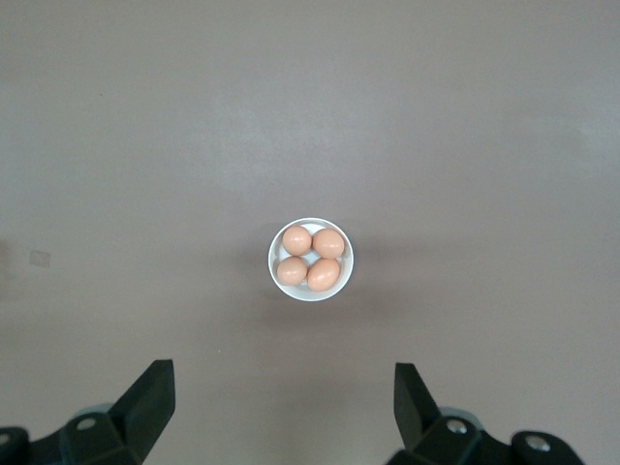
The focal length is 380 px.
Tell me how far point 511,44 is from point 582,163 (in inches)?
8.27

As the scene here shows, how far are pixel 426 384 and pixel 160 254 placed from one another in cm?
46.9

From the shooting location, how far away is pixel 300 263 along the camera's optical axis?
1.730ft

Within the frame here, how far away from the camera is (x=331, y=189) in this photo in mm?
560

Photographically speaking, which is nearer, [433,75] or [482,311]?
[433,75]

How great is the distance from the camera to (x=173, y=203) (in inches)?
21.88

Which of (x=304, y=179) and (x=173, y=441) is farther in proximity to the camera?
(x=173, y=441)

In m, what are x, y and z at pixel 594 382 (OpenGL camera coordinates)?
(0.469, -0.246, -0.617)

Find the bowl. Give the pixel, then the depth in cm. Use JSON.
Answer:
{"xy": [311, 259], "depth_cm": 54.4}

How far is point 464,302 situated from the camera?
0.59 m

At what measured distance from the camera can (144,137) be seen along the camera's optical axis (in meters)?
0.54

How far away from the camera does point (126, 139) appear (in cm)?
54.1

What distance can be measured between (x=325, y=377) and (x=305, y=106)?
0.42 m

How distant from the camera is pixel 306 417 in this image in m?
0.61

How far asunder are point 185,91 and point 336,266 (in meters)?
0.33

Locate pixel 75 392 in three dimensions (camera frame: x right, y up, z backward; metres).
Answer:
(-0.376, -0.252, -0.588)

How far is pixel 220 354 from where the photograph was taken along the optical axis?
0.59 metres

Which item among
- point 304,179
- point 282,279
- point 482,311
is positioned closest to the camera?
point 282,279
